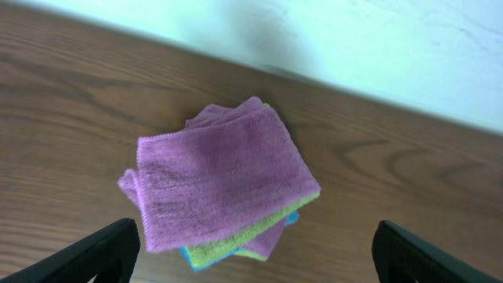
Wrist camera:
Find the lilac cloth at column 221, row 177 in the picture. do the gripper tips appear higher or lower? In the picture, the gripper tips appear lower than the lilac cloth at column 221, row 177.
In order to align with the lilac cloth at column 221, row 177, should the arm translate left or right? Left, I think.
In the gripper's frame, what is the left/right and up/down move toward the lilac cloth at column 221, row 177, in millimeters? It's 30mm left and 64mm down in the gripper's frame.
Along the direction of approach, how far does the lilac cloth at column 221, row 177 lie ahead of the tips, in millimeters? Around 131mm to go.
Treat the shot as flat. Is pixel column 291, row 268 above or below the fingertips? Pixel column 291, row 268 appears below the fingertips in the shot.
